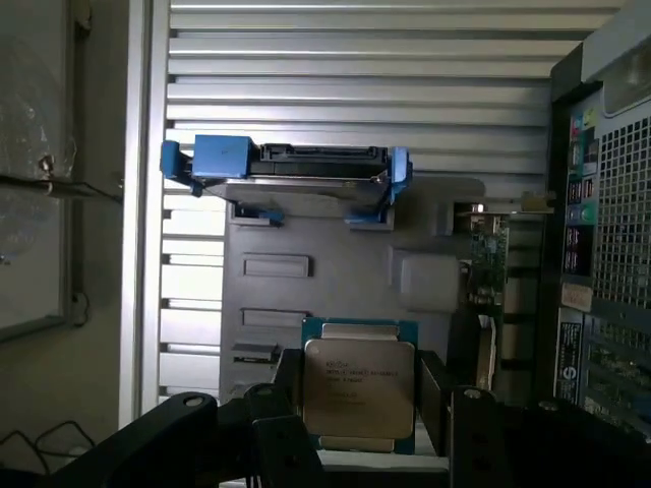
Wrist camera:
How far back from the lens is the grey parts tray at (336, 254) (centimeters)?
roughly 33.6 cm
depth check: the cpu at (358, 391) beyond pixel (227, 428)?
yes
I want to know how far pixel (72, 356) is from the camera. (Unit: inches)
roughly 47.7 in
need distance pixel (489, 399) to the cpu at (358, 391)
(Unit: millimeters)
roughly 49 mm
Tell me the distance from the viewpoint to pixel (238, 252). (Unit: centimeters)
roughly 34.2 cm
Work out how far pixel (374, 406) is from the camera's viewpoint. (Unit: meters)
roughly 0.135 m
